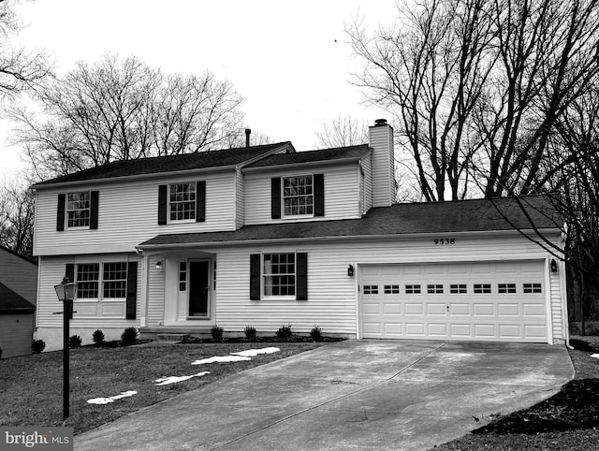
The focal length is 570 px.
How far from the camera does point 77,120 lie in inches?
1287

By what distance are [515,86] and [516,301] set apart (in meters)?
12.1

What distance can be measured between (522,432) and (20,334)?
2507 cm

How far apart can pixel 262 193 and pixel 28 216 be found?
1226 inches

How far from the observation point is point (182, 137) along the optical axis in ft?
112

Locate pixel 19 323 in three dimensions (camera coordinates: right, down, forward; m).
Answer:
(-12.69, 4.43, 25.69)

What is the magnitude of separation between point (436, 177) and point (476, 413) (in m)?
20.3

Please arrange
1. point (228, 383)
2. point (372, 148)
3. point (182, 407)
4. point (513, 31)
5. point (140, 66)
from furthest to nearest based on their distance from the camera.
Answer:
point (140, 66) > point (513, 31) > point (372, 148) > point (228, 383) > point (182, 407)

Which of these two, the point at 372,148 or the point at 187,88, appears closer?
the point at 372,148

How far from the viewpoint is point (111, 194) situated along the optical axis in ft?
65.9

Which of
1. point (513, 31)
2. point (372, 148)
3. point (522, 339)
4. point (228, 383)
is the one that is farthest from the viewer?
point (513, 31)

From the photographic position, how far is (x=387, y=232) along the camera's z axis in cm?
1544

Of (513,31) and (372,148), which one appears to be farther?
(513,31)

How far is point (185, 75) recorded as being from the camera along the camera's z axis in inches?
1382

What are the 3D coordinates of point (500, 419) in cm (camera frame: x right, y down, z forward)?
(234, 227, 662)

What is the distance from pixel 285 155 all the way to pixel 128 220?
588 centimetres

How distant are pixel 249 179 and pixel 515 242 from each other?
8662 mm

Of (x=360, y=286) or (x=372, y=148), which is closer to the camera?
(x=360, y=286)

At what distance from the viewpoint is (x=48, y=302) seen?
2036cm

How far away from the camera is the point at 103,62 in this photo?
111 feet

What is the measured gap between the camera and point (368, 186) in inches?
738

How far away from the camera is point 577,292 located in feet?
97.2

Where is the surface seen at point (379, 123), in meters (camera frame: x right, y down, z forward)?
(2.80, -3.55, 19.83)
